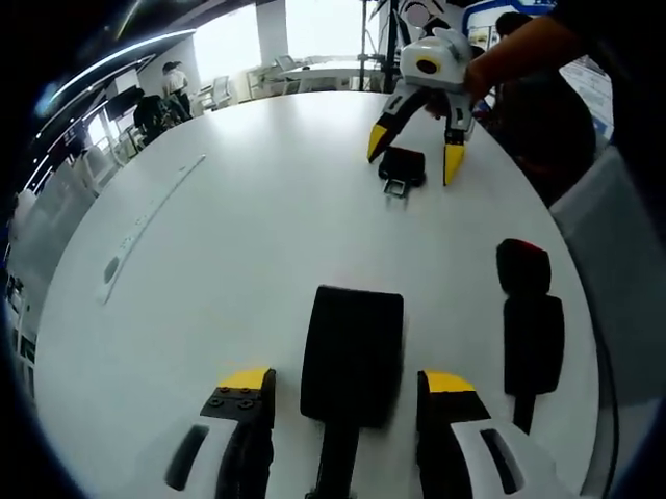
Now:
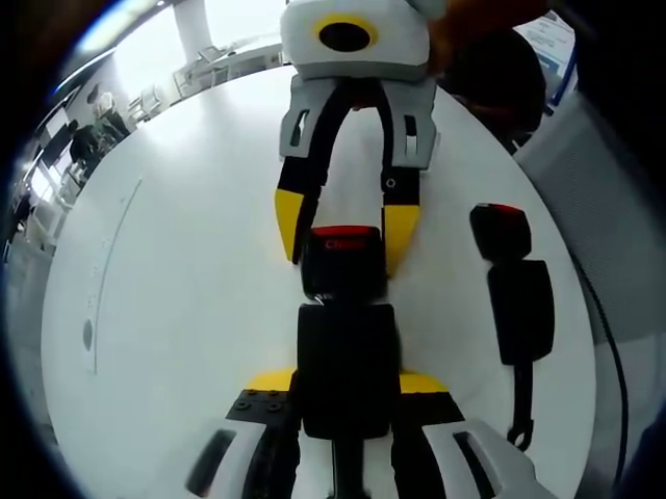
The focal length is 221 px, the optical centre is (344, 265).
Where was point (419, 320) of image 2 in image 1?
[433, 331]
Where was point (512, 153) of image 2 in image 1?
[548, 206]
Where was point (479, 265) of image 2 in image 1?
[498, 298]
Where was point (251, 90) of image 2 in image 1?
[319, 105]
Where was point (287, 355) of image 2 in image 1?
[301, 332]
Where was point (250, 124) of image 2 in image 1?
[314, 134]
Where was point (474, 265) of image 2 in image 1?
[493, 295]
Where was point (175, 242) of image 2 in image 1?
[224, 214]
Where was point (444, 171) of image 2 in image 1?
[481, 208]
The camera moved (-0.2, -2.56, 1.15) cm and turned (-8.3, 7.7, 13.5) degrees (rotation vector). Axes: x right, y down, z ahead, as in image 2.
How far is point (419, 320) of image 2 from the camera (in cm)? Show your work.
Match in image 1: (433, 331)
Lens distortion: too large to triangulate
Depth by eye ≈ 13.9 cm
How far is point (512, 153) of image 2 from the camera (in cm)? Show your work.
Match in image 1: (548, 206)
Lens distortion: too large to triangulate
Depth by eye ≈ 22.9 cm
